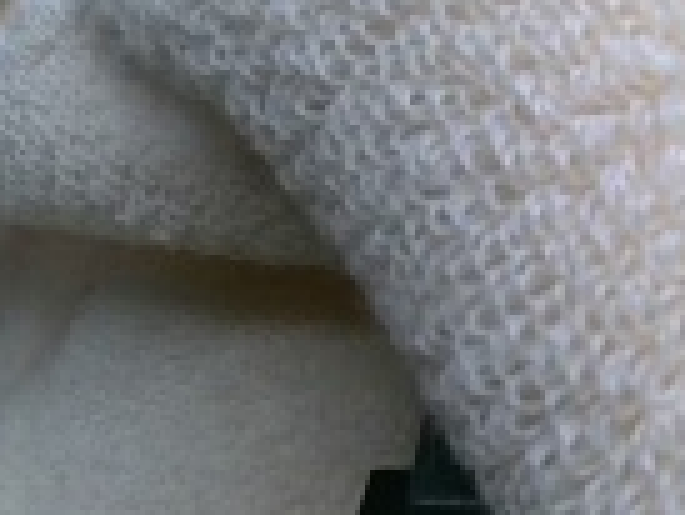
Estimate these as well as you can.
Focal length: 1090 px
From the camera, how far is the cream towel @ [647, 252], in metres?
That's 0.078 m.
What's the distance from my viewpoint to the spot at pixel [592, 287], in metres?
I'd estimate 0.078 m.
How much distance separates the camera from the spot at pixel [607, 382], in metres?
It's 0.076 m away.
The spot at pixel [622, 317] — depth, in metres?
Maybe 0.077 m.
